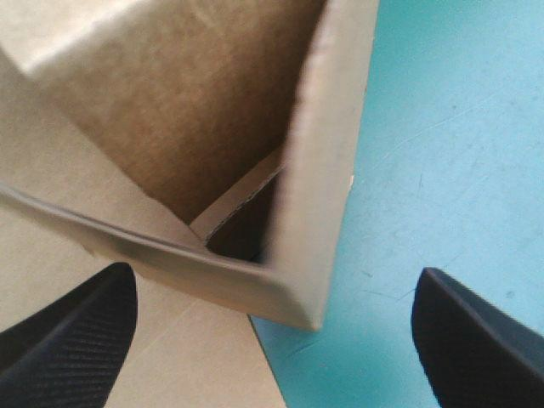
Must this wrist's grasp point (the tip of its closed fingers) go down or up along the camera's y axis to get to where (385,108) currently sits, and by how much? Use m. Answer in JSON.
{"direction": "up", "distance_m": 0.081}

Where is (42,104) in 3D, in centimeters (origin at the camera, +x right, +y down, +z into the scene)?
(-16.8, -5.8, 31.1)

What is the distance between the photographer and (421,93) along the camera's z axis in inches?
10.72

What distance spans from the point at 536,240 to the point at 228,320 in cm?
17.7

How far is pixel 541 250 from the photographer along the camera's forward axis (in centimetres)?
23.2

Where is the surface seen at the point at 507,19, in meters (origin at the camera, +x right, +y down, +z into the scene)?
(0.157, -0.109, 0.281)

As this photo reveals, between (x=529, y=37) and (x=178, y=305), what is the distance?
0.279m

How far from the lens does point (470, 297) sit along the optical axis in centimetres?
10.0

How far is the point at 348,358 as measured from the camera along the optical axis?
226mm

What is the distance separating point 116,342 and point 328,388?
0.150 m

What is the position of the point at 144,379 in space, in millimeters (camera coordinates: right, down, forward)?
(-70, 109, 236)

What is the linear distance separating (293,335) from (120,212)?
0.134m

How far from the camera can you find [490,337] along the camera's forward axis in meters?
0.084

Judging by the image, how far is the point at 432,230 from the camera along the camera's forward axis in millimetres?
243

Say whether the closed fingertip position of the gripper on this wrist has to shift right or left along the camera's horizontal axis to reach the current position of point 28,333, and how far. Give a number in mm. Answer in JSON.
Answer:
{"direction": "left", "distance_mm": 48}

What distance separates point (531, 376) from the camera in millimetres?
71

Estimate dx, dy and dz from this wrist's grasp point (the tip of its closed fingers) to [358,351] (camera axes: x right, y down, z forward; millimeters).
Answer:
(46, 58, 105)

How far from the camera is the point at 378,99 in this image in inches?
10.82

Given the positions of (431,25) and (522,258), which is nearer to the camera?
(522,258)

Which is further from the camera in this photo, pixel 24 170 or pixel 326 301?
pixel 24 170

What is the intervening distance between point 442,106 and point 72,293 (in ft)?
0.790

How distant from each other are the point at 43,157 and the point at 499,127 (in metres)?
0.300

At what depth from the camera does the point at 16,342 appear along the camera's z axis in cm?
7.8

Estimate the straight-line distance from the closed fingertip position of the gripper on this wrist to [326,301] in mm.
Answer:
121
